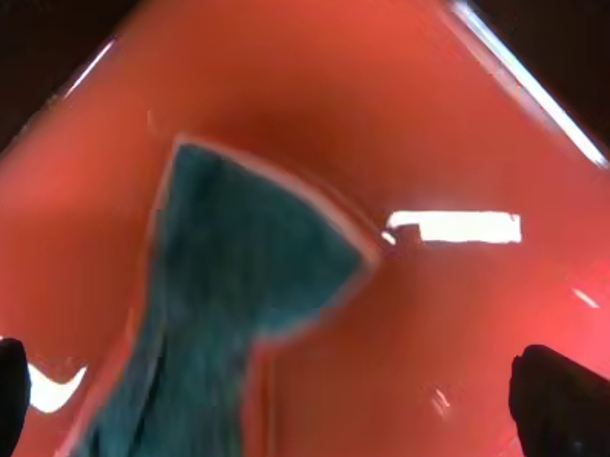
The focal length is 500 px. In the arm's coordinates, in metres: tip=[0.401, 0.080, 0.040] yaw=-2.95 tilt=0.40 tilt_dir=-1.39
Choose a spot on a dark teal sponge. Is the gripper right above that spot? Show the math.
Dark teal sponge: pixel (240, 282)
Going straight down, the gripper lands at: (268, 314)
Gap right in the picture ≈ -0.008 m
Gap up in the picture ≈ 0.009 m
Picture right, in the arm's axes = (cos(yaw), sin(yaw)) = (cos(-2.95), sin(-2.95)) = (-0.982, -0.190)
Picture up, in the arm's axes = (-sin(yaw), cos(yaw)) = (0.190, -0.982)
Move = gap right · picture right + gap up · picture up = -0.008 · (-0.982, -0.190) + 0.009 · (0.190, -0.982) = (0.010, -0.007) m
Goal = tip + move = (0.401, 0.080) + (0.010, -0.007) = (0.411, 0.073) m
Distance to move = √(0.010² + (-0.007)²) = 0.012 m
Lined up (within 0.02 m)? 0.012 < 0.02, so yes
